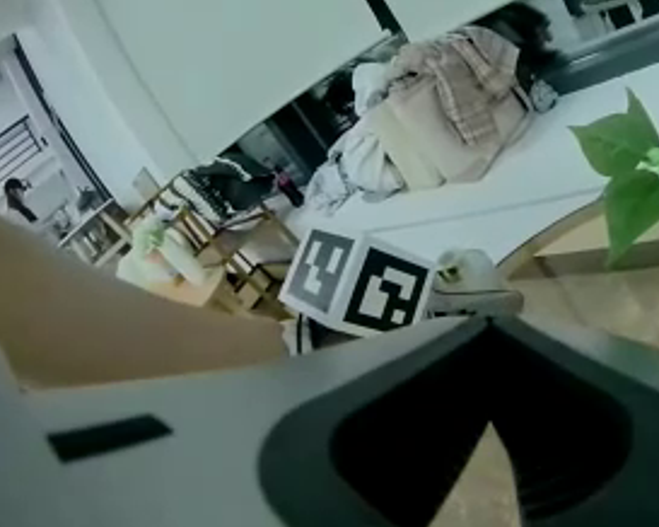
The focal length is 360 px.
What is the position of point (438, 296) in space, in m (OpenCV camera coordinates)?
(0.088, 0.030, 0.309)

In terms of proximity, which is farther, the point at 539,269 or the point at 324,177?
the point at 324,177

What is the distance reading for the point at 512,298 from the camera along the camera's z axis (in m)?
0.32

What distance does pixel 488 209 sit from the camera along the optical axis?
80.6 centimetres

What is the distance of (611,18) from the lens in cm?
60.6

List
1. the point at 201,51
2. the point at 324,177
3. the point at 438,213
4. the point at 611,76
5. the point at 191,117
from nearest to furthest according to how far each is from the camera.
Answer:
the point at 611,76
the point at 438,213
the point at 324,177
the point at 201,51
the point at 191,117

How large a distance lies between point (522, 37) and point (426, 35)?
34.8 centimetres

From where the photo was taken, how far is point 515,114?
71.9 centimetres

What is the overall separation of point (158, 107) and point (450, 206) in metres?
2.11

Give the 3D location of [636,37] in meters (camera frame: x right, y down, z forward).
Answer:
(0.704, -0.517, 0.538)

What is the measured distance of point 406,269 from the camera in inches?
10.49

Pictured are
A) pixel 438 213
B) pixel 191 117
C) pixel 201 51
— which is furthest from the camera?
pixel 191 117

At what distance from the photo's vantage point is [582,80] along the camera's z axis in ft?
2.13

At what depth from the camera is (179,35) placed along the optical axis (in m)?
1.52

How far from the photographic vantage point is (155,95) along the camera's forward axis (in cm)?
217.3

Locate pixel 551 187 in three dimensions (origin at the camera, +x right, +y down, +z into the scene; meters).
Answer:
(0.442, -0.137, 0.641)

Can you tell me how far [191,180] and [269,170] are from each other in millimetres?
291

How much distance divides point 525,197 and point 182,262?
3.972 ft

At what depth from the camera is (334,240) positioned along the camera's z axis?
0.27m

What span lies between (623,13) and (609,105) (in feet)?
1.19

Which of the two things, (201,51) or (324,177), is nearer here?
(324,177)

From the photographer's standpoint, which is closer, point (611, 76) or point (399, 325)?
point (399, 325)

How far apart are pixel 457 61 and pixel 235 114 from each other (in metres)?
1.25
